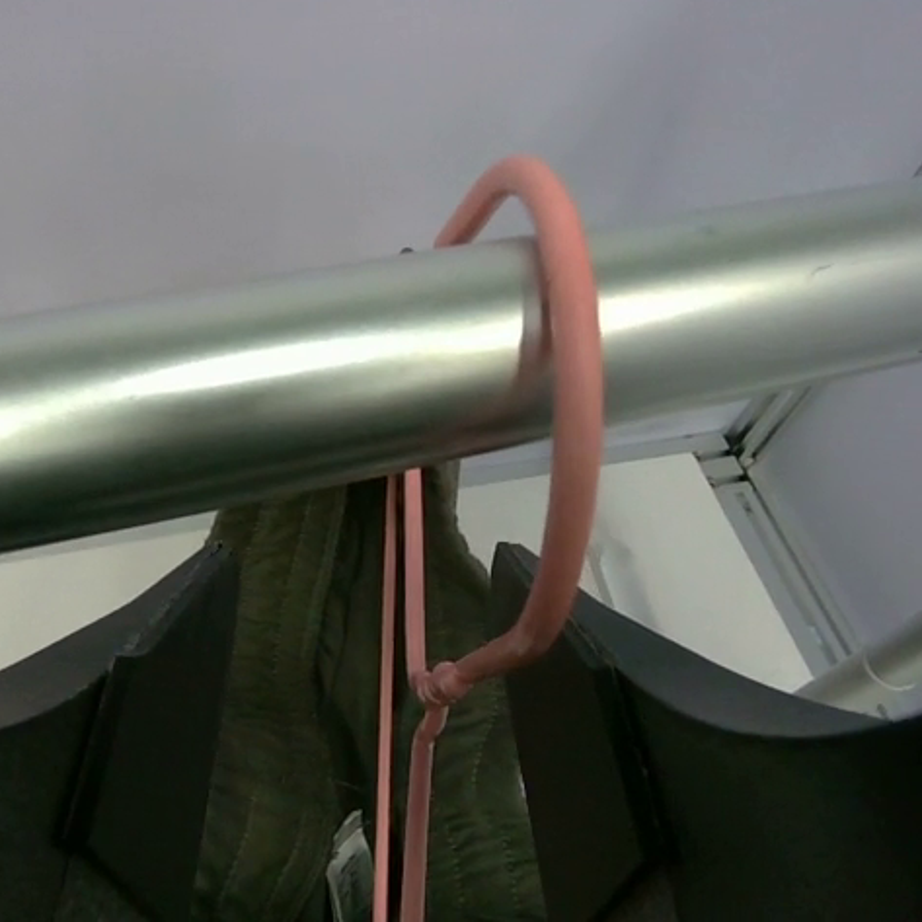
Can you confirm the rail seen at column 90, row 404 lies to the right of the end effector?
No.

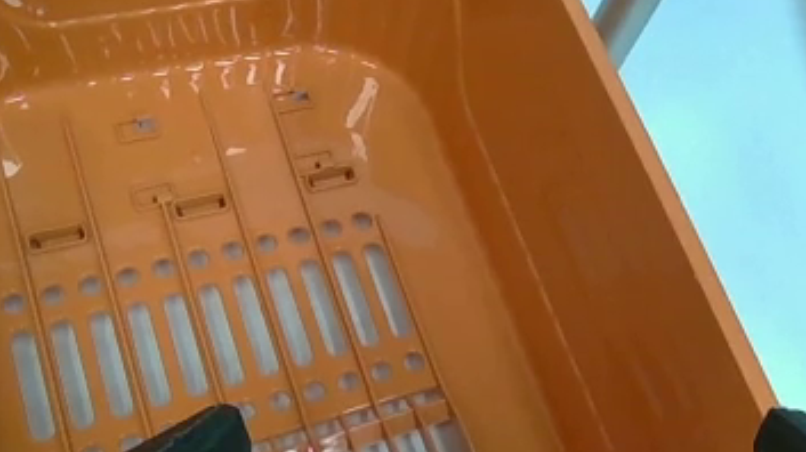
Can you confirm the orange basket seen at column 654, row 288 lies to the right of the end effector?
Yes.

